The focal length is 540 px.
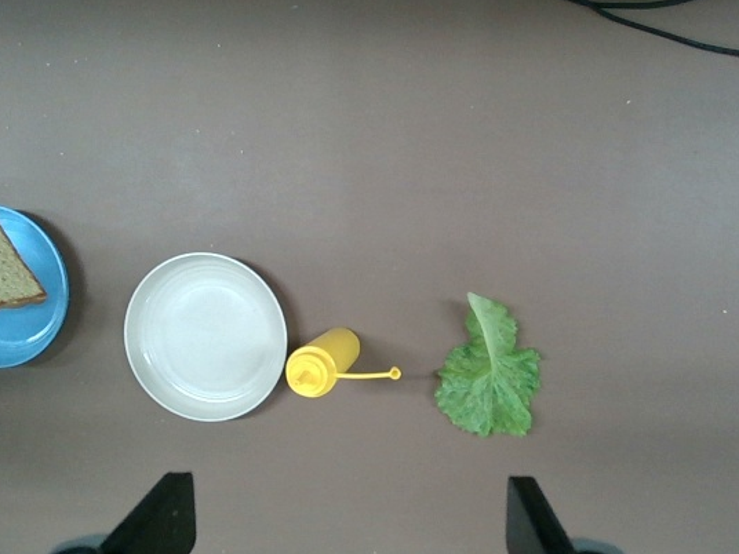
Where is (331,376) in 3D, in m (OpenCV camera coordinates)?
(-0.034, 0.090, 0.478)

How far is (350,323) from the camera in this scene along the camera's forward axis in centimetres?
62.2

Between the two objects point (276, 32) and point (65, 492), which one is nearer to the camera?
point (276, 32)

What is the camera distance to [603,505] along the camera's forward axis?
1.938ft

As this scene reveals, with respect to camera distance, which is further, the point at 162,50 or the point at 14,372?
the point at 14,372

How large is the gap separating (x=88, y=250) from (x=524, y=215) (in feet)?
1.713

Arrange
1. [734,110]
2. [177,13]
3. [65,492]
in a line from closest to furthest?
[734,110] → [177,13] → [65,492]

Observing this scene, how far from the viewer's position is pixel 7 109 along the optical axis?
2.200ft

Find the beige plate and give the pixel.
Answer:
[206,335]

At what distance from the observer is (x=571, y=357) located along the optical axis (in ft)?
1.932

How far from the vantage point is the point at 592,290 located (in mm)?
582

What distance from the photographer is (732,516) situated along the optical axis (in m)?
0.571

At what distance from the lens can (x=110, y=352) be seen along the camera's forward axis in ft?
2.190

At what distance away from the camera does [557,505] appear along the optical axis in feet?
1.963

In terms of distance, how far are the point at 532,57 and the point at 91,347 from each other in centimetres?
62.4

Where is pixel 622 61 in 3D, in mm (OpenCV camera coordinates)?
(271, -231, 565)

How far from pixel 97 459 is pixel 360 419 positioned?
0.344 m

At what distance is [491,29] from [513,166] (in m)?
0.150
